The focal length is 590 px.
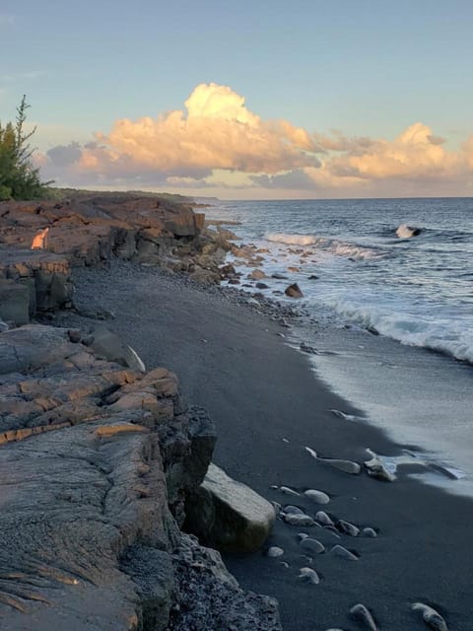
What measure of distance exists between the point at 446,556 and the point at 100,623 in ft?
10.3

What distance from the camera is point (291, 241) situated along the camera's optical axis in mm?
41531

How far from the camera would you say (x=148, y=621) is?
221cm

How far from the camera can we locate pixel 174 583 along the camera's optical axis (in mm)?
2414

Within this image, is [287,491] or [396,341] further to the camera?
[396,341]

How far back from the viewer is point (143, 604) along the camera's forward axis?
7.08ft

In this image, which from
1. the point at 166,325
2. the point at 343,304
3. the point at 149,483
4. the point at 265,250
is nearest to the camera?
the point at 149,483

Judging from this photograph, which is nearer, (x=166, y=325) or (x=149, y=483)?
(x=149, y=483)

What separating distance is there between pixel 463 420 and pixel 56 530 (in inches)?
232

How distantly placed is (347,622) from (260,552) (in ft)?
2.73

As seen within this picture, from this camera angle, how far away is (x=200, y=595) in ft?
8.91

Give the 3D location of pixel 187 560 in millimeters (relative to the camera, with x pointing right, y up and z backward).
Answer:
(-246, -1235, -2969)

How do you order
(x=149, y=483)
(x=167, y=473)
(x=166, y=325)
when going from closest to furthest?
(x=149, y=483)
(x=167, y=473)
(x=166, y=325)

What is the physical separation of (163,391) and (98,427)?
0.65 meters

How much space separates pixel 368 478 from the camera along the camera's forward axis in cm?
554

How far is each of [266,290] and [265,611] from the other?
1619cm

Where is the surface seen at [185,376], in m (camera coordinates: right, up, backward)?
(-0.66, -0.79, -7.67)

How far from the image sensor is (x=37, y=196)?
2214 cm

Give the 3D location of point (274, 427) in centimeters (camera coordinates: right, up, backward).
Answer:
(43, -126, -664)

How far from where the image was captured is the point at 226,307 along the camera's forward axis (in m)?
13.5

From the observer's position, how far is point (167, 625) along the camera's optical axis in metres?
2.38

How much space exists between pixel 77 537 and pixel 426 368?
8.20 metres

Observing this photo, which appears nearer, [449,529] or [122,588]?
[122,588]
